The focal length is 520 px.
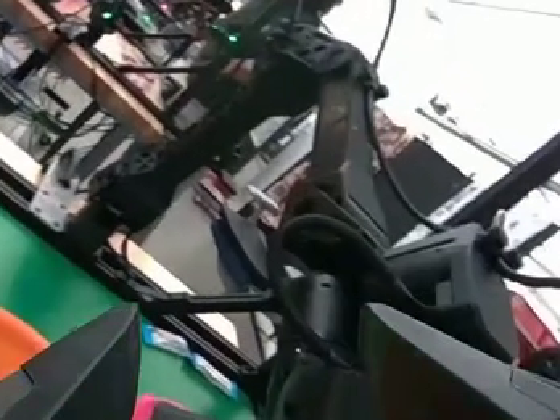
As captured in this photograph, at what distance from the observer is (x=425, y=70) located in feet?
15.488

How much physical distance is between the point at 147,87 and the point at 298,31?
1424 mm

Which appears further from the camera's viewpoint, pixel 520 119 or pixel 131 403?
pixel 520 119

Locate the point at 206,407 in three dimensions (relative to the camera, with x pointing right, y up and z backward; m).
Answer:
(-0.099, -0.266, -0.680)

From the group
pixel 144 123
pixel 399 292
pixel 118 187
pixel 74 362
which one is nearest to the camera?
pixel 74 362

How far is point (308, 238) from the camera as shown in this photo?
34.3cm

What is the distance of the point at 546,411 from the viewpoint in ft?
0.218

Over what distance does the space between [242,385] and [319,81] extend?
1.672 feet

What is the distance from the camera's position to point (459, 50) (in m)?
4.620

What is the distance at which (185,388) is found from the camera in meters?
0.673

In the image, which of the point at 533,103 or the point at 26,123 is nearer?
the point at 26,123

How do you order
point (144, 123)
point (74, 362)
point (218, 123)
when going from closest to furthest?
point (74, 362), point (218, 123), point (144, 123)

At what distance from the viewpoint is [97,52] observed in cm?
168.6

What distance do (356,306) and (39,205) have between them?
499 mm

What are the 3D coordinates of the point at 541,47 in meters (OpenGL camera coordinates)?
(1.915, 1.198, -4.214)

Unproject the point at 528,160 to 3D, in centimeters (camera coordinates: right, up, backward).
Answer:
(33.4, 6.6, -76.3)

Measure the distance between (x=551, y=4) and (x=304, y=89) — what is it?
431.9cm

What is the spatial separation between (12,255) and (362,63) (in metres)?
0.430

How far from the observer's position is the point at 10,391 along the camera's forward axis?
0.062m

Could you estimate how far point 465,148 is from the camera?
4.272m

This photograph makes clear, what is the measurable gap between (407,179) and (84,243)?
132.03 inches

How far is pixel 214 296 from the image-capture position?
2.486 feet

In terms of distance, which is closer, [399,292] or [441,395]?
[441,395]
